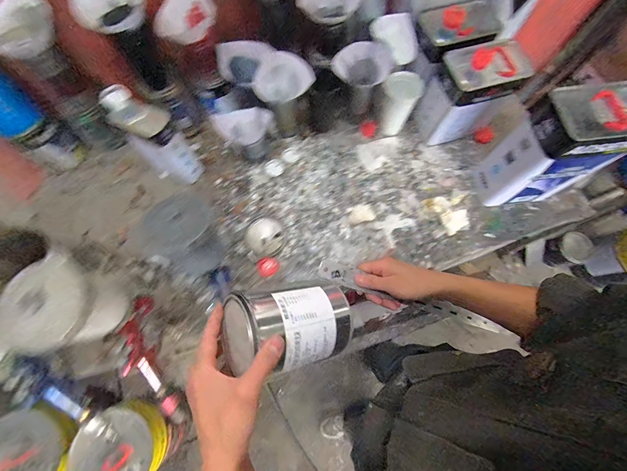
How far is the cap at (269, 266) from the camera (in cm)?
64.3
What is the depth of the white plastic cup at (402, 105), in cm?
70.7
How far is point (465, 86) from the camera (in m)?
0.63
